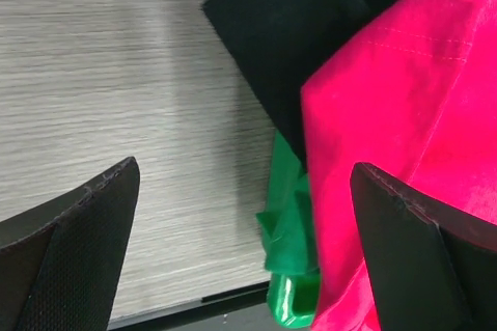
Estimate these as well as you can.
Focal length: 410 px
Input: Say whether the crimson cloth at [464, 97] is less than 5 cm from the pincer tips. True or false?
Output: False
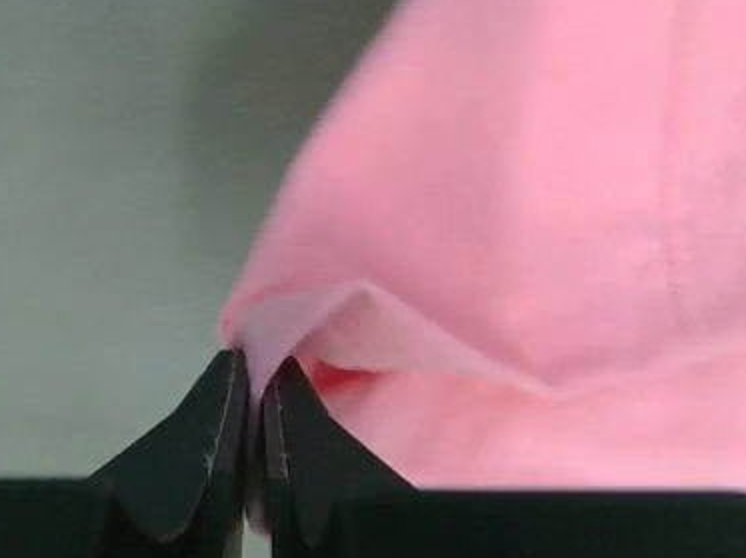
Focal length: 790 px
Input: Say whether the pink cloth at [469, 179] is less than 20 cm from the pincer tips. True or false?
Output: True
